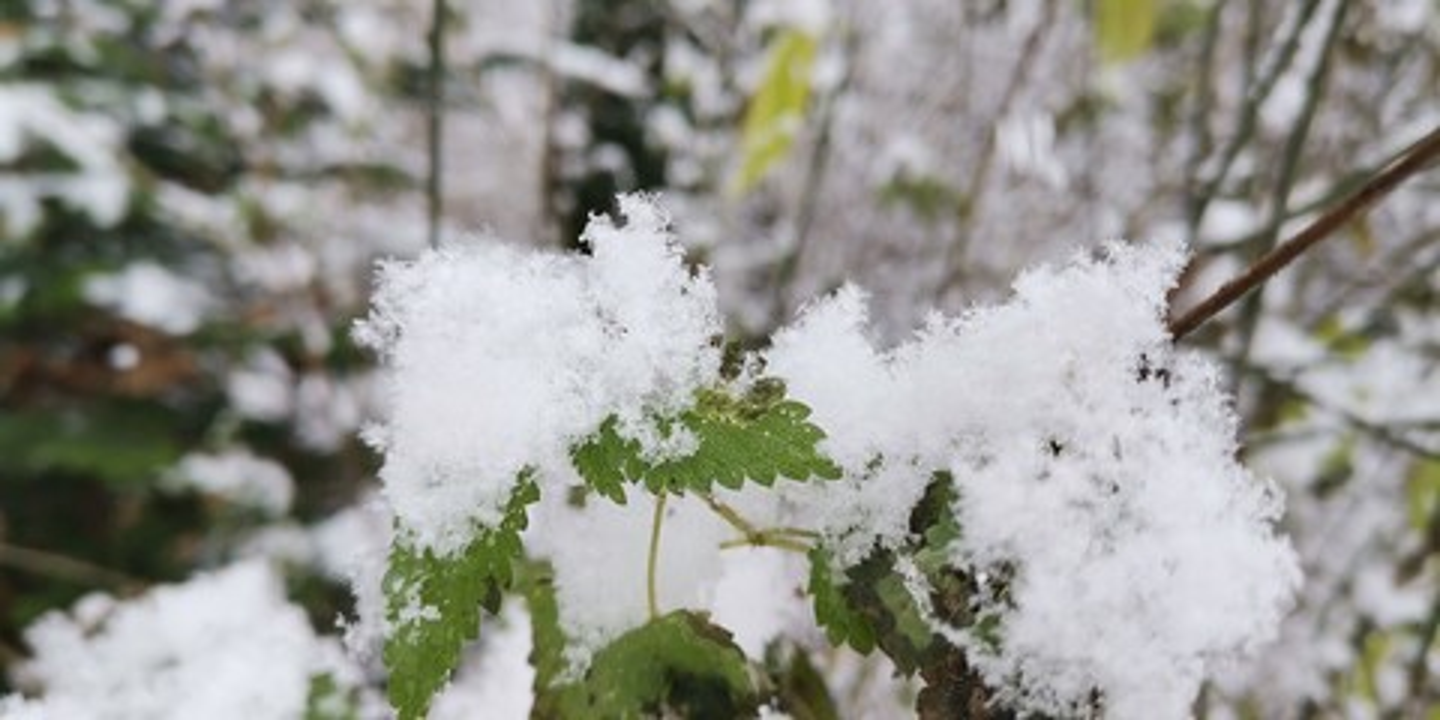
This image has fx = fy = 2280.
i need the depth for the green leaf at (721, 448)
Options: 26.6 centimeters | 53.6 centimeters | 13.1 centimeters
26.6 centimeters

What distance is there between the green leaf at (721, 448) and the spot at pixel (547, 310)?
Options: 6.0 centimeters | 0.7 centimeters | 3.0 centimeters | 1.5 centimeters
3.0 centimeters

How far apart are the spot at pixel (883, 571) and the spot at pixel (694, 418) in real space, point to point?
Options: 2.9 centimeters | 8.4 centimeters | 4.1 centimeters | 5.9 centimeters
2.9 centimeters

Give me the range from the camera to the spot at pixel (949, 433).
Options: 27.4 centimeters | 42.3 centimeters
27.4 centimeters

